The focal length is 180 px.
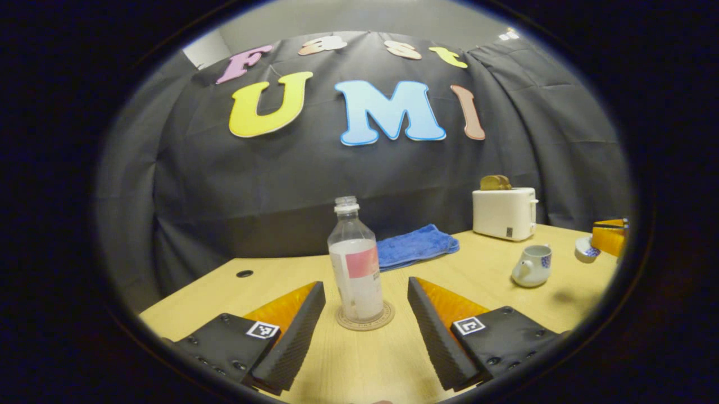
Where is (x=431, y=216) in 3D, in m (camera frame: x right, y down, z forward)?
(0.255, 0.045, 0.597)

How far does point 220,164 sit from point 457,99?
1030mm

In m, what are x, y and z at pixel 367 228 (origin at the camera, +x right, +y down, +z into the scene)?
(0.010, 0.034, 0.234)

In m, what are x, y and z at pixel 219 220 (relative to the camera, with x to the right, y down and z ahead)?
(-0.525, 0.064, 0.519)

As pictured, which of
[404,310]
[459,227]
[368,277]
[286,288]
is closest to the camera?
[368,277]

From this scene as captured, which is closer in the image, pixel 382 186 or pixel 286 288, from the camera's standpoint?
pixel 286 288

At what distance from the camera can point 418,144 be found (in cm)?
56.6

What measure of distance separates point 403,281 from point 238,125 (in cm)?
78.8

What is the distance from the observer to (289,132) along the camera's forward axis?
20.81 inches

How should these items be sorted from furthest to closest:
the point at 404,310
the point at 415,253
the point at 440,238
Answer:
the point at 440,238, the point at 415,253, the point at 404,310

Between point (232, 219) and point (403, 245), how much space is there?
0.589m

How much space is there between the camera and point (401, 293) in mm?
303

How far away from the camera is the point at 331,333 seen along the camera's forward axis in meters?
0.205

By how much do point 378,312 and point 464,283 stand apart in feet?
0.629

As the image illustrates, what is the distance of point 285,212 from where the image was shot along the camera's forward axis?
54.7 centimetres

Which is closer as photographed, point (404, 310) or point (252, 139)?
point (404, 310)

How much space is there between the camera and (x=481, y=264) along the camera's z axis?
0.338 metres

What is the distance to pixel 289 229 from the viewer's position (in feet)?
1.832

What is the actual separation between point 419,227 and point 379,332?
1.498 ft

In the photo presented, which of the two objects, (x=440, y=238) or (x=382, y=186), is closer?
(x=440, y=238)

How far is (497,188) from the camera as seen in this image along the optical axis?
45.2 cm

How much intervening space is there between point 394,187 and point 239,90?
2.705ft

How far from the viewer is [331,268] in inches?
18.63
